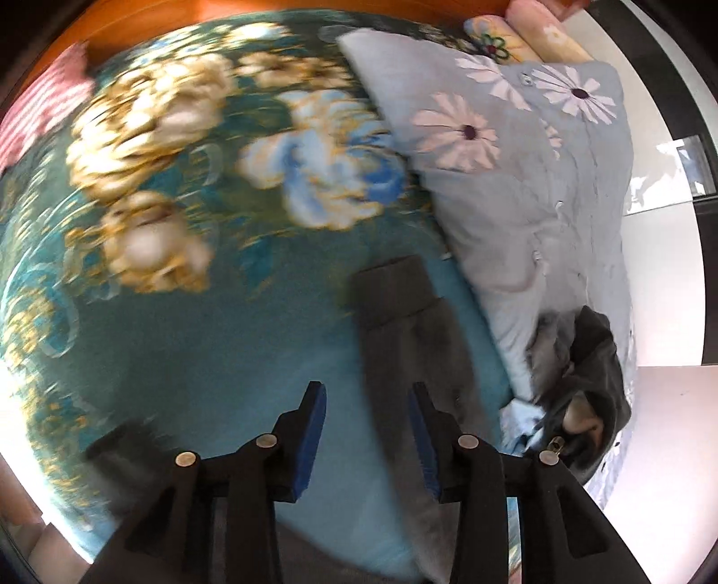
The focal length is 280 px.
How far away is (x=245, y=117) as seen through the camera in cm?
20.3

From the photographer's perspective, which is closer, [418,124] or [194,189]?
[194,189]

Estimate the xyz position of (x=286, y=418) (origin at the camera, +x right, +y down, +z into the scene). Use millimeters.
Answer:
(-27, 37, 90)

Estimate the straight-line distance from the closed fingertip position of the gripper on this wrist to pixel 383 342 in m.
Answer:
0.127

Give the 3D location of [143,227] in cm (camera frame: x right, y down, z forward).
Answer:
(-17.5, -6.9, 16.0)

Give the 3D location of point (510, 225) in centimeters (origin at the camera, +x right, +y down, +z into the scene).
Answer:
(17.1, -10.4, 27.6)

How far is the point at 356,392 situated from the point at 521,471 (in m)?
0.185

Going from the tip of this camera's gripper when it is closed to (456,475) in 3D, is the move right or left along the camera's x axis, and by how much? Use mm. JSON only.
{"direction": "right", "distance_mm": 27}

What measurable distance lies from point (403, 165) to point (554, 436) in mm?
411

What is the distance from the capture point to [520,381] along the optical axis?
333mm

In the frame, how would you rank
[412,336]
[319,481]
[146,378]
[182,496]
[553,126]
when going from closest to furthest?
[182,496]
[146,378]
[319,481]
[412,336]
[553,126]

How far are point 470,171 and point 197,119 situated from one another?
0.293 metres

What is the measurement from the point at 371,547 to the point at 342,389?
0.205m

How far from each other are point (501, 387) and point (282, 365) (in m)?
0.285

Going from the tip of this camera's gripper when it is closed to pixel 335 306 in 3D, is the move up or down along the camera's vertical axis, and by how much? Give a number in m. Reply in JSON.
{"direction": "up", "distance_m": 0.042}

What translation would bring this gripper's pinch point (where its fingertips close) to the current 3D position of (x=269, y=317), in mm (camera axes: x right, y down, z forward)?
(-74, -32, 81)

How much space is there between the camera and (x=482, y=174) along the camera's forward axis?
27.0 centimetres

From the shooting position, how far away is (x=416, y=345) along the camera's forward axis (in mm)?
272

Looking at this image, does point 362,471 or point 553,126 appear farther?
point 553,126

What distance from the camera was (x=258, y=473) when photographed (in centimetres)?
6.3

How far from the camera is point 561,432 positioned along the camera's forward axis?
0.287 m

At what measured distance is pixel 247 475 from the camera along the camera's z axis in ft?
0.203

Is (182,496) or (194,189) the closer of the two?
(182,496)

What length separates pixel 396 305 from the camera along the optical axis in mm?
263

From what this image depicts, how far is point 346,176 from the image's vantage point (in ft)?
0.796

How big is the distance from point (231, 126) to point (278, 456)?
27.6 cm

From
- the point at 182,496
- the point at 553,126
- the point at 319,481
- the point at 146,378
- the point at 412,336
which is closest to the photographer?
the point at 182,496
